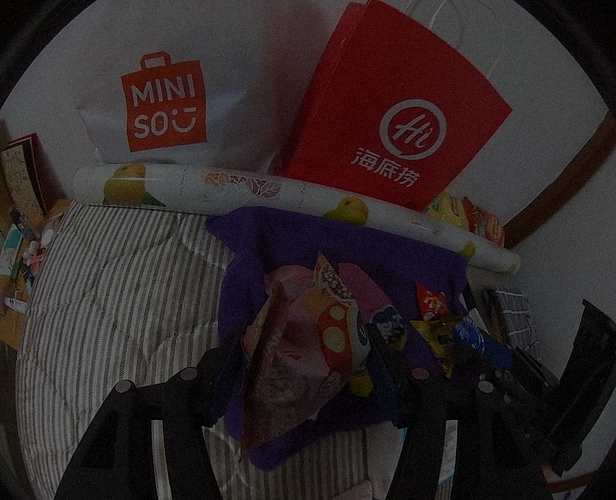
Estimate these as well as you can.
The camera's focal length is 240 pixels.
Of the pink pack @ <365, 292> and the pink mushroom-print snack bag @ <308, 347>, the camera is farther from the pink pack.
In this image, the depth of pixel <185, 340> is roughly 17.8 centimeters.
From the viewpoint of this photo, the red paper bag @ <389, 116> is 20.3 centimeters away.
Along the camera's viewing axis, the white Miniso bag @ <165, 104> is 15.0 centimeters out.
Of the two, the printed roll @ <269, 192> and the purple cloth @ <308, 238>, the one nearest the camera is the printed roll.
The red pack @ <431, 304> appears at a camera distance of 26.3 centimeters.
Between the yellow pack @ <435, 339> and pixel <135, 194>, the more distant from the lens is the yellow pack @ <435, 339>.
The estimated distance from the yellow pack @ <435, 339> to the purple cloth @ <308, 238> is 18.9 centimeters.
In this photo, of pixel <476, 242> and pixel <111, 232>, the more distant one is pixel <476, 242>.
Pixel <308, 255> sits 26.1 centimeters from the camera.
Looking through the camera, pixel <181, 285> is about 20.1 centimeters away.
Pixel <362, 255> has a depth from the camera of 28.6 centimeters.
